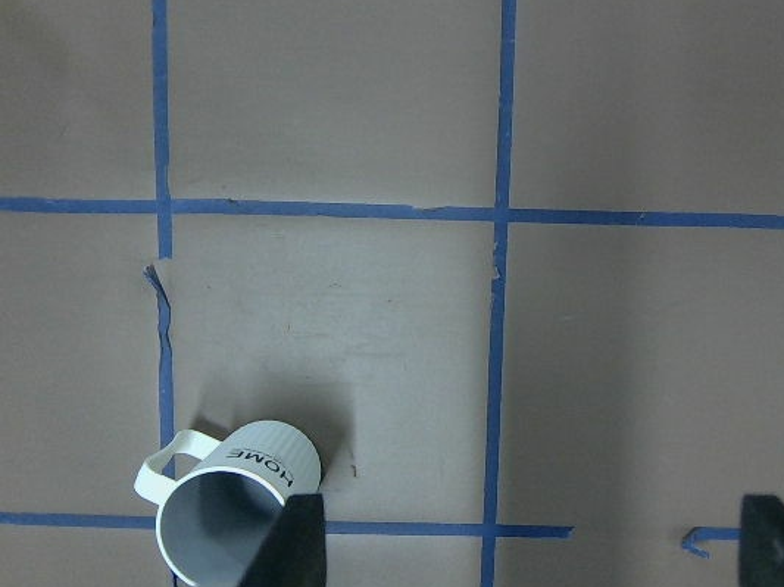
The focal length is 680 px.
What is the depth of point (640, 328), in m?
0.50
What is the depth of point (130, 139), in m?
0.48
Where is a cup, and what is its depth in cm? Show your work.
Location: (216, 514)
Endpoints: (162, 552), (279, 421)
Apparent size = sqrt((279 - 162)^2 + (552 - 421)^2) = 176 px
True size ≈ 11.2 cm
Depth = focal length * true size / apparent size = 680 * 11.2 / 176 = 43.3 cm
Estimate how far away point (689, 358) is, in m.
0.51
